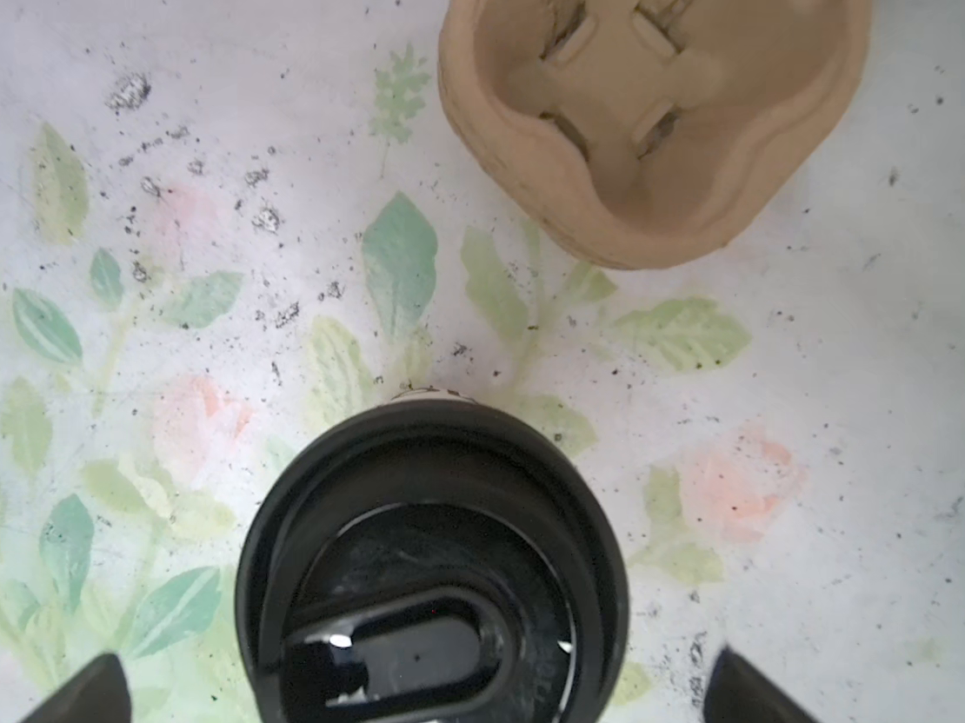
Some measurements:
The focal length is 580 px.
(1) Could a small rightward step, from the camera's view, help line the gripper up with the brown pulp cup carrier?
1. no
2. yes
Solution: 2. yes
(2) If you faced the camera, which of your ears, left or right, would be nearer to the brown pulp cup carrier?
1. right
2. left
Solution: 2. left
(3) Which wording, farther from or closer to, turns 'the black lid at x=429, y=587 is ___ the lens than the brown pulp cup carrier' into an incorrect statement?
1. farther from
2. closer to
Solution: 1. farther from
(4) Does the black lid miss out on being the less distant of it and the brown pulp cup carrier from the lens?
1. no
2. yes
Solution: 1. no
